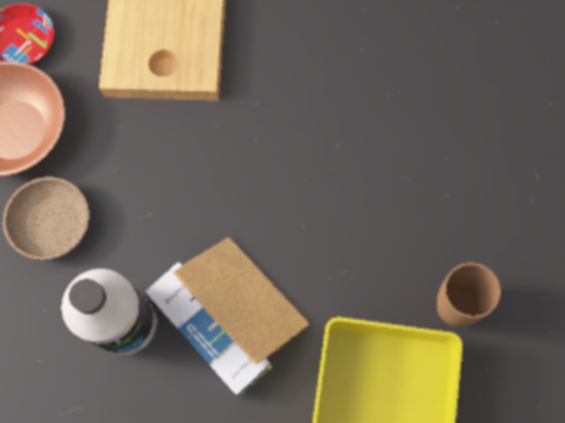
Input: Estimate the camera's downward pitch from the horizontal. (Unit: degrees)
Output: 72
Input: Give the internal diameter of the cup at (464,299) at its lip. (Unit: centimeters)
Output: 4.9
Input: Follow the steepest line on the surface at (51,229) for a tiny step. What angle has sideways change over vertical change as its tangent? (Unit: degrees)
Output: 90
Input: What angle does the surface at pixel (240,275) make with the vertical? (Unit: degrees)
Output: 60
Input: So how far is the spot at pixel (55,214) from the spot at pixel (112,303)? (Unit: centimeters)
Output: 19.4
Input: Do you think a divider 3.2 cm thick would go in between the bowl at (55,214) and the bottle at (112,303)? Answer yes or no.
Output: Yes.
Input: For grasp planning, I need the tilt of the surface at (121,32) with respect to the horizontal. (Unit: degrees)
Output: 0
